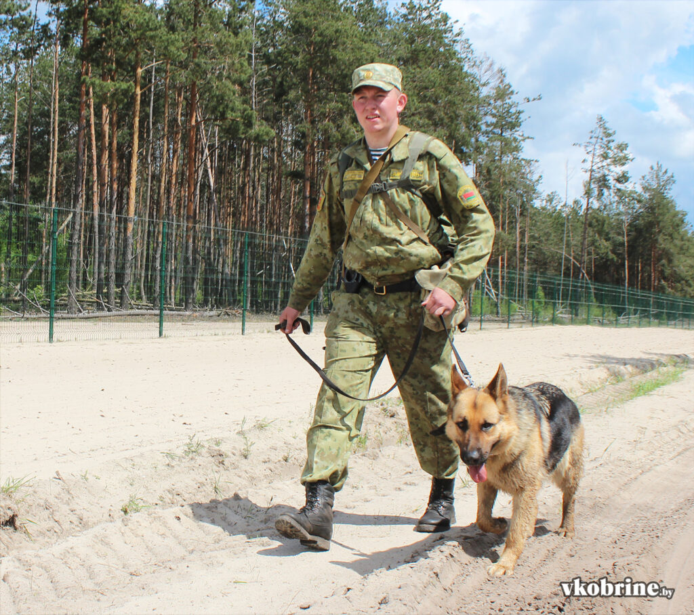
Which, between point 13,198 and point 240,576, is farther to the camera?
point 13,198

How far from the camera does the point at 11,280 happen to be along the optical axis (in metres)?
13.3

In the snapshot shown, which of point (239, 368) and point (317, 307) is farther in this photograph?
point (317, 307)

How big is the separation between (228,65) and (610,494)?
24291mm

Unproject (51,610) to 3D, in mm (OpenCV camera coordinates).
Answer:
(-1271, 1306, 2906)

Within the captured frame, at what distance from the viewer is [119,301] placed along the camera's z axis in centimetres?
1520

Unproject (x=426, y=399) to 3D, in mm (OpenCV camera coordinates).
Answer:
(430, 500, 3648)

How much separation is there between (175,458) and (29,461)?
3.56 ft

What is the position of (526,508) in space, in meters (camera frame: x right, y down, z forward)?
(0.85, 0.95, 3.19)

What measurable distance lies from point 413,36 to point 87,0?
693 inches

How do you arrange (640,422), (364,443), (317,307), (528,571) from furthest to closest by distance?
(317,307)
(640,422)
(364,443)
(528,571)

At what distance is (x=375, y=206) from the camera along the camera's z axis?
11.5 ft

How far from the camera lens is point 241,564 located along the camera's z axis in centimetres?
328

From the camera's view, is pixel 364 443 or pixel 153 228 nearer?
pixel 364 443

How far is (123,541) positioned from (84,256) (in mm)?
11324

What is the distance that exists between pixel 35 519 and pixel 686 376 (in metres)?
11.2

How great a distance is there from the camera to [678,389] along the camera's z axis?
387 inches

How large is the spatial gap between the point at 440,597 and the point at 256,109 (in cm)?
3555

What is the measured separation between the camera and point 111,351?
12109 mm

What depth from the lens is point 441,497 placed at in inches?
150

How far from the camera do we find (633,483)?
474cm

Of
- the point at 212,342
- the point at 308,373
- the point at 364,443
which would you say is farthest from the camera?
the point at 212,342

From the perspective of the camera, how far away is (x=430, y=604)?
2684 mm
